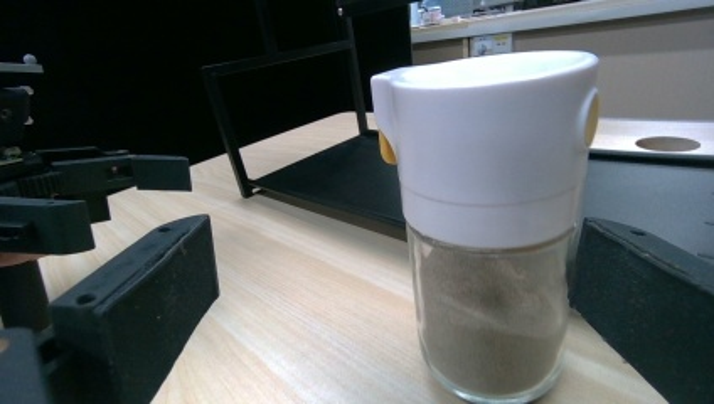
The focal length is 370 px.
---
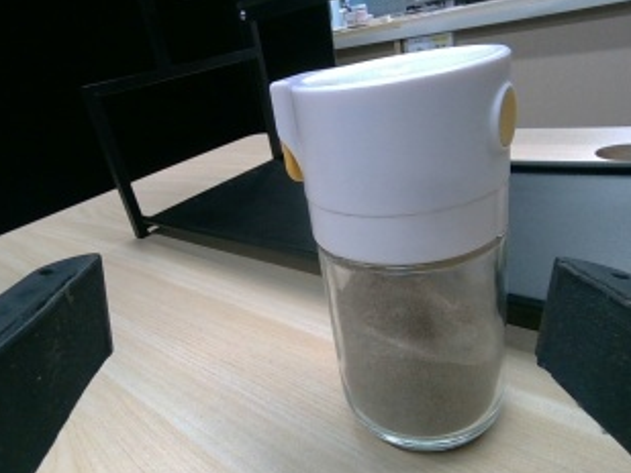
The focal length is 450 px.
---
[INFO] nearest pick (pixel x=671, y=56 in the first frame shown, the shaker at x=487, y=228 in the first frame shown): The shaker at x=487, y=228 in the first frame shown.
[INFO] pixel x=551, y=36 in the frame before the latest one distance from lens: 55.6 inches.
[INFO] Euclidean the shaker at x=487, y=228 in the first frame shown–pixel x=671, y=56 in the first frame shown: 61.6 inches.
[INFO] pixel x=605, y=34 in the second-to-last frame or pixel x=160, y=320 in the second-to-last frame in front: Pixel x=160, y=320 in the second-to-last frame.
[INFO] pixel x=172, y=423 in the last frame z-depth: 7.9 inches.
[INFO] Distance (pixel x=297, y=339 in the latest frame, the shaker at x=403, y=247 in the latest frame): 5.0 inches.
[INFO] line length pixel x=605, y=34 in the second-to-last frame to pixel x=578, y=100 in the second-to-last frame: 61.7 inches.
